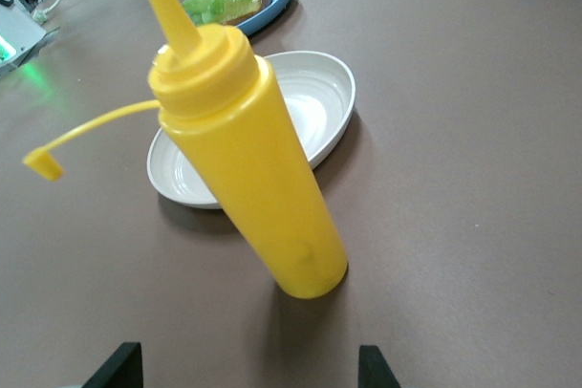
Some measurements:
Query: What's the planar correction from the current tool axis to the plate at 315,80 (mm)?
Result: Right: 48 mm, then up: 168 mm.
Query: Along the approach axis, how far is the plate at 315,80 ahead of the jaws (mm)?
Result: 208 mm.
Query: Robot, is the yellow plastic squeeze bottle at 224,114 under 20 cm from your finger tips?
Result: Yes.
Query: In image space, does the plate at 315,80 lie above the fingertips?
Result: Yes.
